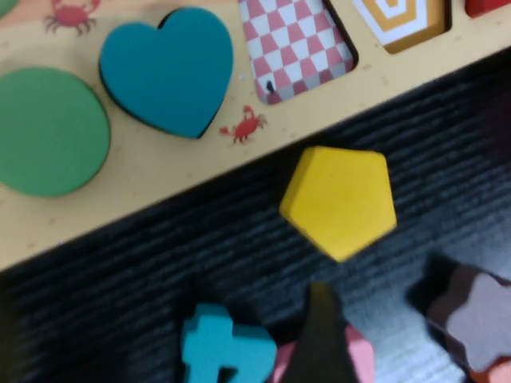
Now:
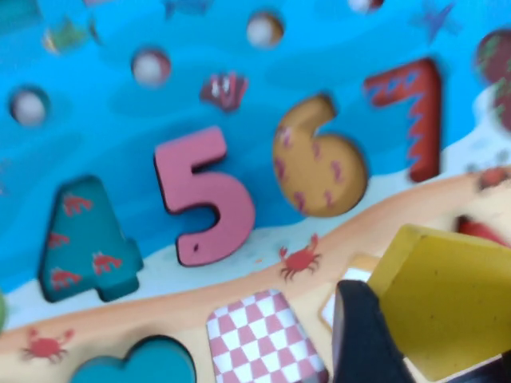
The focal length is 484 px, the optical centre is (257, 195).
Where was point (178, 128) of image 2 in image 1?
out of view
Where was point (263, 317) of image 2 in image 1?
[292, 2]
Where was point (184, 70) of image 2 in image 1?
out of view
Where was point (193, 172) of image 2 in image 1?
out of view
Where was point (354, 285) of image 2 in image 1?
on the gripper
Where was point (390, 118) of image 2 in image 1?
out of view
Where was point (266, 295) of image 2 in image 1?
out of view
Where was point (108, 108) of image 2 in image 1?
out of view
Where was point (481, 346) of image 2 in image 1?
out of view
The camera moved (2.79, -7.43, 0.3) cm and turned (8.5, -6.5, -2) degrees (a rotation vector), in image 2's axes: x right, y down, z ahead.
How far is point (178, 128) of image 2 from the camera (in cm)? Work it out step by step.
Match in image 1: out of view, so can't triangulate
Depth ≈ 15.1 cm
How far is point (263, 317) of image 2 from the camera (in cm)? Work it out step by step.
Match in image 1: (292, 2)
Lens distortion: small
With the camera's turn undone = (292, 2) rotated by (-8.5, 6.5, 2) degrees = (350, 81)
Disparity in y = 81 − 317 = -236 px
Pixels from centre = 81 − 195 = -114 px
Depth = (focal length × move down − pixels from centre × move ahead) ÷ disparity = (484 × (-7.43) − (-114) × 0.3) ÷ (-236) = (-3596.12 − (-34.2)) ÷ (-236) = -3561.92 ÷ (-236) = 15.1 cm
